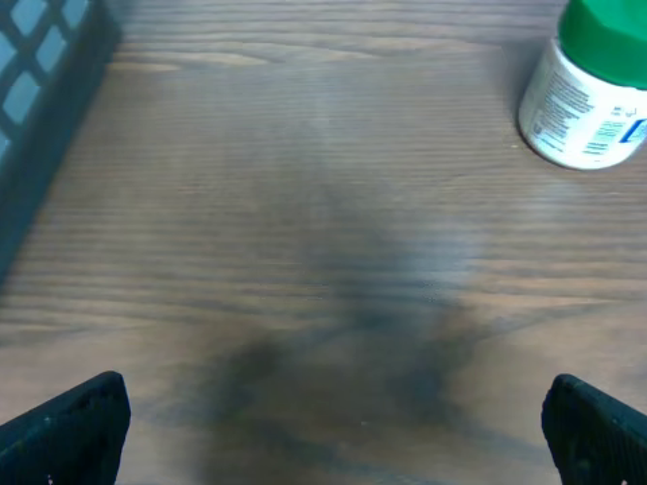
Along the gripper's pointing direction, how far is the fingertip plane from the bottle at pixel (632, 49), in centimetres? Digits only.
12.4

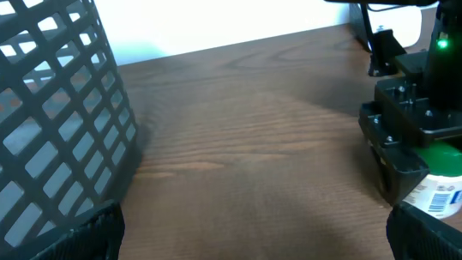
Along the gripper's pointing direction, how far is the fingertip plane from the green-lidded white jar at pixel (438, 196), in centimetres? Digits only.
9.3

